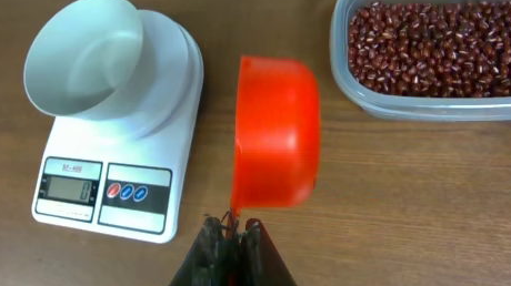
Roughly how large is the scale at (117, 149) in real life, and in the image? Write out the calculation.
Actual span ~ 21.0 cm
Edge pixels: (86, 229), (126, 1)
Span in the image = sqrt((126 - 86)**2 + (229 - 1)**2) = 231 px
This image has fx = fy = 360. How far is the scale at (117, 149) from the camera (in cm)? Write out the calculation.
Distance = focal length * actual span / span in the image = 360 * 21.0 / 231 = 32.7 cm
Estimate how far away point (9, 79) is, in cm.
44.9
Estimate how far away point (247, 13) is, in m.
0.387
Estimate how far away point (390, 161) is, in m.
0.291
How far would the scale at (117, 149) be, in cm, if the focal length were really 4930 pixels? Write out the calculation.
Distance = focal length * actual span / span in the image = 4930 * 21.0 / 231 = 448.2 cm
